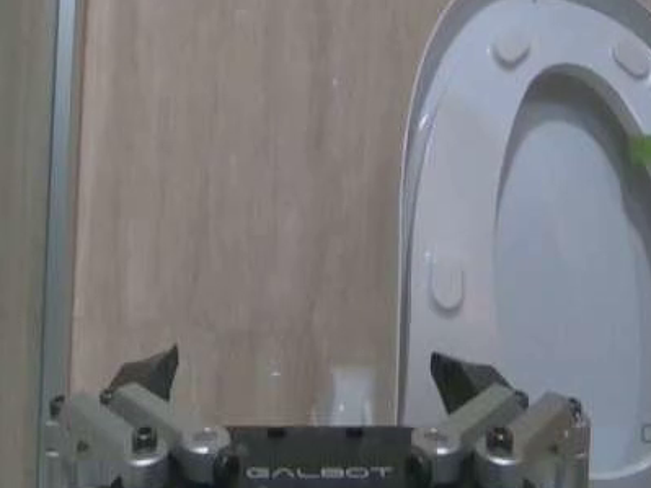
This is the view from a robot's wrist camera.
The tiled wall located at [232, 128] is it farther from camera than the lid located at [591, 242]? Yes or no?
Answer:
Yes
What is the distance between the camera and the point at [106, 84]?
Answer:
Roughly 76.5 cm from the viewpoint.
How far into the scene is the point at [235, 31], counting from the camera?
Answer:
Its depth is about 79.3 cm.
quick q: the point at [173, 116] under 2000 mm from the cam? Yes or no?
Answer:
Yes
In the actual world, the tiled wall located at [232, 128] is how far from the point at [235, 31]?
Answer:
11.2 cm or so.
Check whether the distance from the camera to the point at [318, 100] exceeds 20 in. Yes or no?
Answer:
Yes
